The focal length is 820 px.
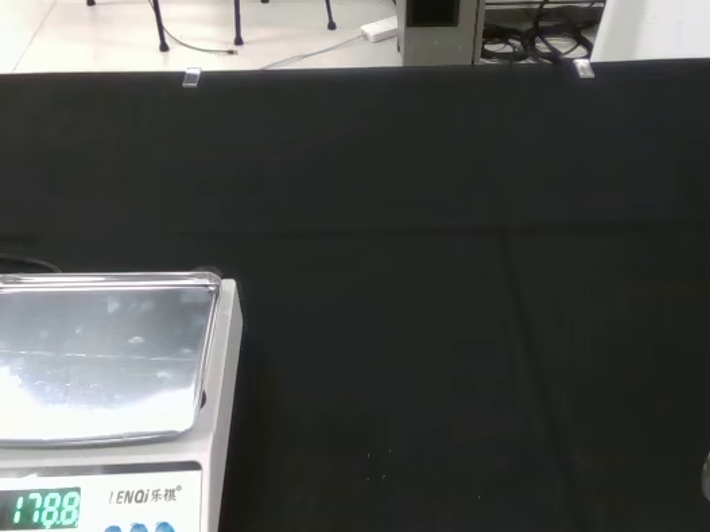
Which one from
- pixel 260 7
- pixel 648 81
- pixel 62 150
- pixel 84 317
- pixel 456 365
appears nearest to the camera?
pixel 84 317

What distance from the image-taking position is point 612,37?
1.876 m

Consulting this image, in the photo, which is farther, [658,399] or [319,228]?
[319,228]

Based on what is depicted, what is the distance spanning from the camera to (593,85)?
1.034 metres

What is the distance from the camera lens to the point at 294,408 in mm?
638

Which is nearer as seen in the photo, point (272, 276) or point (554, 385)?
point (554, 385)

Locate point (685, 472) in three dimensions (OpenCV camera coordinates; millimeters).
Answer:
(237, 148, 592)

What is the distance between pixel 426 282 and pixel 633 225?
8.93 inches

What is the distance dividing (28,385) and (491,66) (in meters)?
0.729

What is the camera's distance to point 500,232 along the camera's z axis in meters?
0.805

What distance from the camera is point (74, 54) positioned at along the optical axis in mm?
2766

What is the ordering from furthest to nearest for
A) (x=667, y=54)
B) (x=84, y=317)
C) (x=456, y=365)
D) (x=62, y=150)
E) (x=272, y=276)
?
(x=667, y=54), (x=62, y=150), (x=272, y=276), (x=456, y=365), (x=84, y=317)

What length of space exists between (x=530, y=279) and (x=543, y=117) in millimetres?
298

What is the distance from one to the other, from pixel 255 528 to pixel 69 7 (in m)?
2.898

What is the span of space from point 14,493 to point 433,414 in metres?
0.295

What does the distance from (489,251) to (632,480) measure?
0.267 m

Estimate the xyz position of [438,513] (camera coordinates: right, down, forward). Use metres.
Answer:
(0.057, 0.171, 0.567)

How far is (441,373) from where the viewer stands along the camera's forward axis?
26.16 inches

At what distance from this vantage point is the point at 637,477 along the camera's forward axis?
23.17 inches

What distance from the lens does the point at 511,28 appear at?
2763 mm

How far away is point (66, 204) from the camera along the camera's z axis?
33.14 inches

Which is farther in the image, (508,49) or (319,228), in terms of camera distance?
(508,49)

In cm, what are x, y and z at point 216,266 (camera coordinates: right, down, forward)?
(-12.9, 0.0, 76.8)
